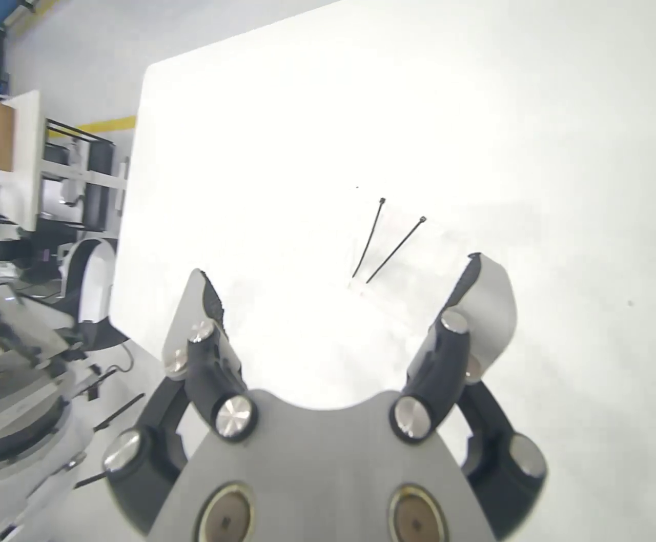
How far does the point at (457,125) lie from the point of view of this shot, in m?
0.220 m
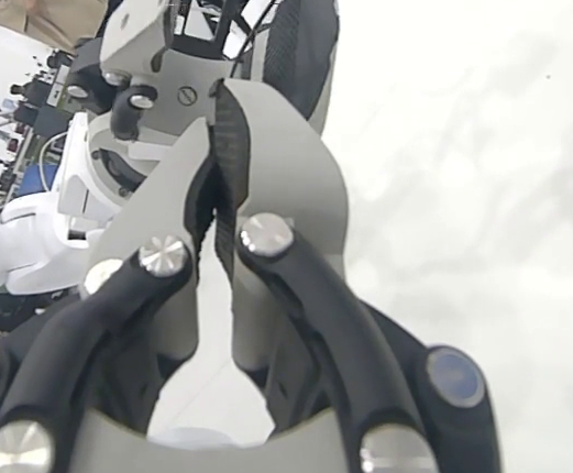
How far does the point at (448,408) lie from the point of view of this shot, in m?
0.076 m
